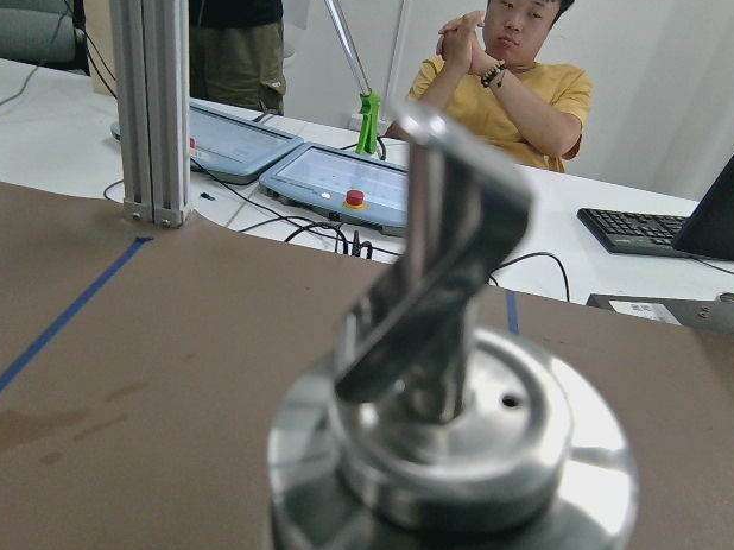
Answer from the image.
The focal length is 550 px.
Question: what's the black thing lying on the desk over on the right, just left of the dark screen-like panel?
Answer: it's a computer keyboard.

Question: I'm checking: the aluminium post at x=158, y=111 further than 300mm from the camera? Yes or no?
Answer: yes

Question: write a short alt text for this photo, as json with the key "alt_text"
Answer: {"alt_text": "close-up of a shiny metal object on a brown surface, with a person in a yellow shirt behind a white desk"}

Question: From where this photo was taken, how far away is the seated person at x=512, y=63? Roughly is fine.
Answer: 1465mm

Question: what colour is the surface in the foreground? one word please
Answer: brown

